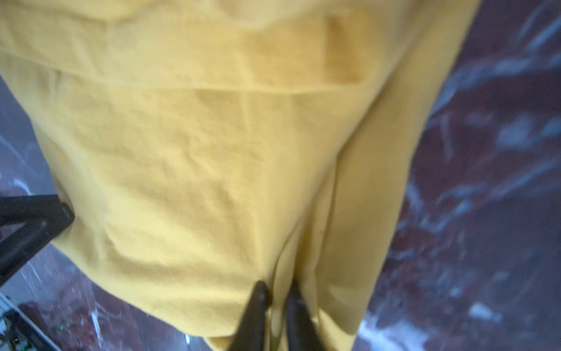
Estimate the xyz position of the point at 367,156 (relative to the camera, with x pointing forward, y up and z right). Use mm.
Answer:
(73, 7, 35)

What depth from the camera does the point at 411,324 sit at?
83 millimetres

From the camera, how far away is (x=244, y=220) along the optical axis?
92 millimetres

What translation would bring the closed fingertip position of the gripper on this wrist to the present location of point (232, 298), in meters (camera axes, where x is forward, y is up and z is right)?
(0.011, -0.010, -0.020)

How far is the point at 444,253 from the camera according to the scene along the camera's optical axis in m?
0.073

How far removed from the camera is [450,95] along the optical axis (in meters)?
0.063

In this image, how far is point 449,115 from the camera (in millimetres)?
64

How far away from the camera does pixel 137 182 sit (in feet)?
0.338

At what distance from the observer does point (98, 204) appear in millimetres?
127

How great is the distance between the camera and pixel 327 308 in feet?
0.295

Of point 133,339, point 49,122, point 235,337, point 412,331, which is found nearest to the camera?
point 235,337

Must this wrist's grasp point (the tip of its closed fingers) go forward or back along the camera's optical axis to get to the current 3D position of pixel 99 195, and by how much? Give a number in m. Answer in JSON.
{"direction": "forward", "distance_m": 0.025}

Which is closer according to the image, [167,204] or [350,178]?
[350,178]

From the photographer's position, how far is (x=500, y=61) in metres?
0.057

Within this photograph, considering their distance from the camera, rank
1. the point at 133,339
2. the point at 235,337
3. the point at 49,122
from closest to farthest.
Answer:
the point at 235,337
the point at 49,122
the point at 133,339

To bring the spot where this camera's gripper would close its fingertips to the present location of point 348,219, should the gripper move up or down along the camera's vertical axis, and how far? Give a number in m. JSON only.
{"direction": "up", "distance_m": 0.034}

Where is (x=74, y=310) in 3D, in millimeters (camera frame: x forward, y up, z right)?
(229, -146, -232)

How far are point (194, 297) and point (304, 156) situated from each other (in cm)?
9.8

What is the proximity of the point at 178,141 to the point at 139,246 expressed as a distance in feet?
0.237

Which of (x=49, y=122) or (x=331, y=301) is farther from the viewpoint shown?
(x=49, y=122)

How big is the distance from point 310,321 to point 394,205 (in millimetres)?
50

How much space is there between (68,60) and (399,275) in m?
0.187

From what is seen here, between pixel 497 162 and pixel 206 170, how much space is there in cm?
10.5

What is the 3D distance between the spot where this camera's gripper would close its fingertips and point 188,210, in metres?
0.054

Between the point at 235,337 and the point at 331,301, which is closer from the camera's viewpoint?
the point at 235,337

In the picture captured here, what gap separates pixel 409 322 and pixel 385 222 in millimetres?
44

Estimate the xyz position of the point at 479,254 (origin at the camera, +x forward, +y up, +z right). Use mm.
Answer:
(69, -25, 72)
